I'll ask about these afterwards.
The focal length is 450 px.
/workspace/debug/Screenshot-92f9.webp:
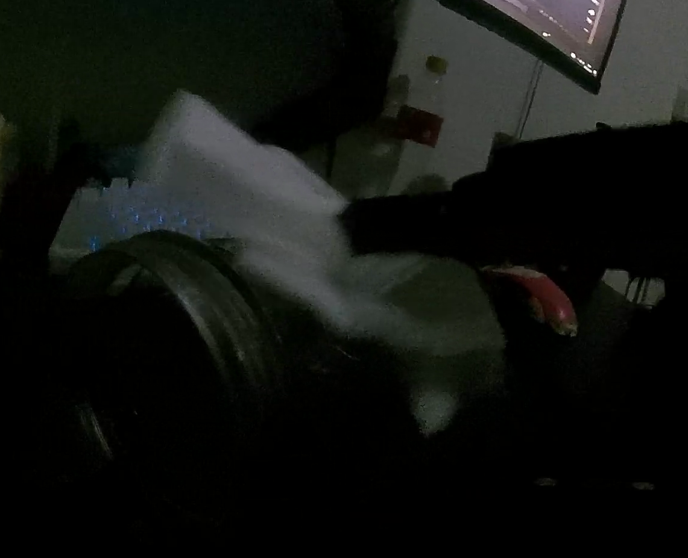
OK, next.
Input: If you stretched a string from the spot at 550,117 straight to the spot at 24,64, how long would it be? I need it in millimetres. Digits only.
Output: 827
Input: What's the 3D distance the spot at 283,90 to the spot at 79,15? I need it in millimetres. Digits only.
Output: 277
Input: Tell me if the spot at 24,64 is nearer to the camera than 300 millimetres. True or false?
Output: False.
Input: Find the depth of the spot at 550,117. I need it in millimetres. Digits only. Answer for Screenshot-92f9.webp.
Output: 739
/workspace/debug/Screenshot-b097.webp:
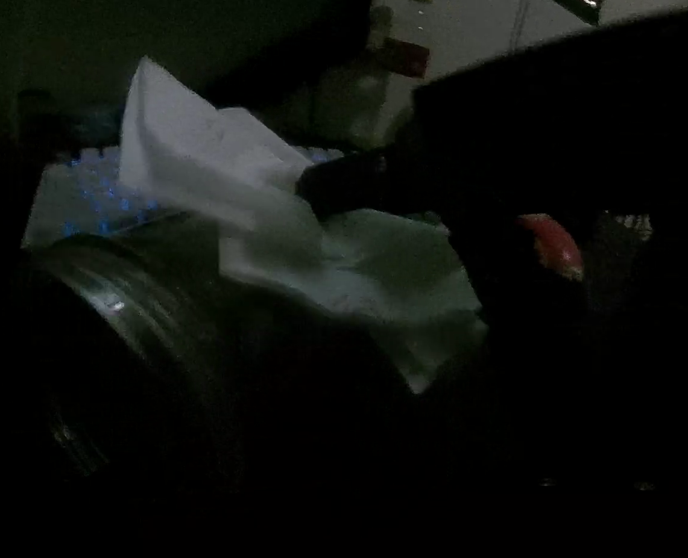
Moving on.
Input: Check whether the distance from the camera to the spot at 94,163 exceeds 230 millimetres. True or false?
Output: True.
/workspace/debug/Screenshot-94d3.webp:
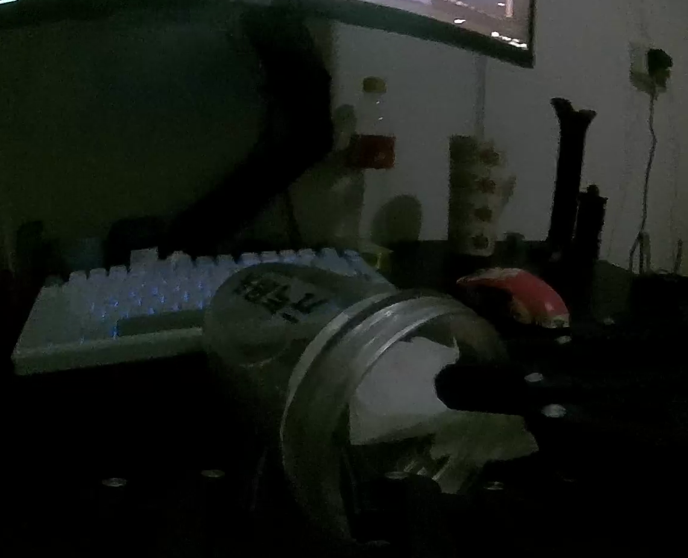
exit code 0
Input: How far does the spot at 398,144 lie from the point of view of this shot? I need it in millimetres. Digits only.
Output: 673
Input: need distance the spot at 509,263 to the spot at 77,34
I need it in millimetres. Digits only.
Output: 633
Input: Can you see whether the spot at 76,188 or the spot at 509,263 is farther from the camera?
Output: spot at 509,263
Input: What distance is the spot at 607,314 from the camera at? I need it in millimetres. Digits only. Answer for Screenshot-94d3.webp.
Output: 429
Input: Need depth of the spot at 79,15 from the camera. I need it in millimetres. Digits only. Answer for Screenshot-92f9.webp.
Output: 393
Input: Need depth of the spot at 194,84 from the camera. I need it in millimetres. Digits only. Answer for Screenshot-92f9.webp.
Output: 494
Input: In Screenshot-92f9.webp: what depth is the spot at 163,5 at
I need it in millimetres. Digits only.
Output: 432
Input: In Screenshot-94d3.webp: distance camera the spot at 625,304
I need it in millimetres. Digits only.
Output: 473
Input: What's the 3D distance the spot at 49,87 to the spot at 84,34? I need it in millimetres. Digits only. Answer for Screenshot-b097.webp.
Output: 72
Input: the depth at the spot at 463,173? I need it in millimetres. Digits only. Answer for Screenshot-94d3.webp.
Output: 571
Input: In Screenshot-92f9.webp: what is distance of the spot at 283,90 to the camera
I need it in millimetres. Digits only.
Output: 542
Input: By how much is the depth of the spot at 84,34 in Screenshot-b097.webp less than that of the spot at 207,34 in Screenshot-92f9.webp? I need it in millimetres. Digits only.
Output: 90
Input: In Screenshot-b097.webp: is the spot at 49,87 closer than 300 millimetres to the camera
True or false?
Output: False.
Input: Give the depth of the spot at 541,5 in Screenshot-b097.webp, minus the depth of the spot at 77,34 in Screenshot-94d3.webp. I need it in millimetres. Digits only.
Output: 191
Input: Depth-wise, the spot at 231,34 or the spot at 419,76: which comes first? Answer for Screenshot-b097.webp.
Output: spot at 231,34
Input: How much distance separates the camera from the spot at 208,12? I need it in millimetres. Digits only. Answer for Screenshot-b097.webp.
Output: 435
